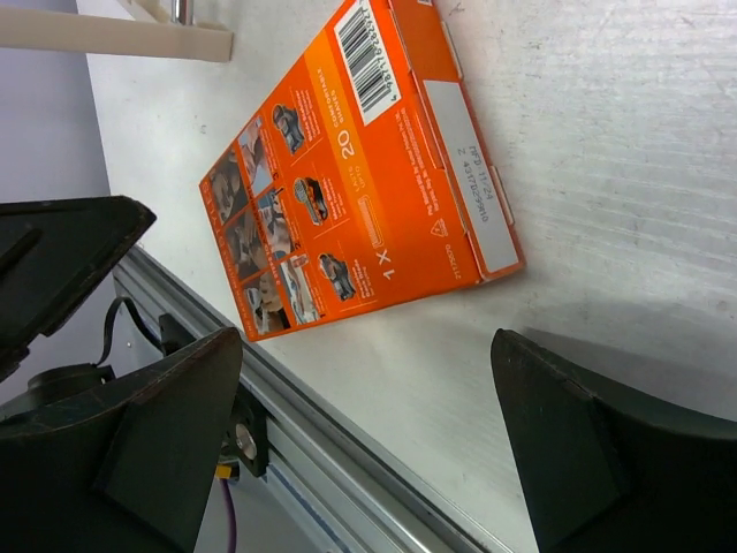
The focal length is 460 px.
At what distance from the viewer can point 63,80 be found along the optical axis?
506mm

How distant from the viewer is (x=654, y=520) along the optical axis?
0.065 metres

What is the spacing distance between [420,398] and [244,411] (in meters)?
0.190

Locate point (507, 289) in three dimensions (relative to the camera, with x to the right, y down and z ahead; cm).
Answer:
(4.7, 0.5, 15.1)

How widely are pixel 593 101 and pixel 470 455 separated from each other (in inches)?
5.30

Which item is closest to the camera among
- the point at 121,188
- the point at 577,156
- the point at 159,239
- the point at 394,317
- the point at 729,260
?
the point at 729,260

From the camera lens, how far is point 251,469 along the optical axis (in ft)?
1.171

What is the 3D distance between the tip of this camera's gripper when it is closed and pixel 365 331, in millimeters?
66

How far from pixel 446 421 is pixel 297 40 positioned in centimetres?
18.0

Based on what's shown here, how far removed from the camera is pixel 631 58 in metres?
0.109

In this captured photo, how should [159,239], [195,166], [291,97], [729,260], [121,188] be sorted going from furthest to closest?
[121,188] → [159,239] → [195,166] → [291,97] → [729,260]

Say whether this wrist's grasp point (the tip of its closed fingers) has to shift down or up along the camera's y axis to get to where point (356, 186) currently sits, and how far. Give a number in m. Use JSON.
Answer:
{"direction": "up", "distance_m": 0.050}

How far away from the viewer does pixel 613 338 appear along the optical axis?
12.8 centimetres

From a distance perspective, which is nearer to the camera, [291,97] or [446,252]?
[446,252]

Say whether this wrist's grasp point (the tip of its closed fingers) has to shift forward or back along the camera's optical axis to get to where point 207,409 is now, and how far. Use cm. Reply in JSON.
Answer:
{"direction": "back", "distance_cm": 2.9}

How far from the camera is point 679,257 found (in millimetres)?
111

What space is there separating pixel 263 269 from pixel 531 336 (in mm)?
133

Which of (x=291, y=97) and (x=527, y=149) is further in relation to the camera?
(x=291, y=97)

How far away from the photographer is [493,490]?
17.6cm

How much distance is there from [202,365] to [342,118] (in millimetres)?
93

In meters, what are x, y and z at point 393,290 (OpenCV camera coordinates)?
(0.009, 0.005, 0.156)

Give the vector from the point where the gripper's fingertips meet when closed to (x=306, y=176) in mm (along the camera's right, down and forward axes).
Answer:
(-20, -57, 30)

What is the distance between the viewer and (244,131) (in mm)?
209

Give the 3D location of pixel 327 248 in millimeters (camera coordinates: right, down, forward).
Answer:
(-15, -11, 180)

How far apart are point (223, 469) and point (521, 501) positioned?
1.023 feet

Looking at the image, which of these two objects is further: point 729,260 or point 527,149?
point 527,149

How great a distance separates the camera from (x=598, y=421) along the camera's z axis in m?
0.078
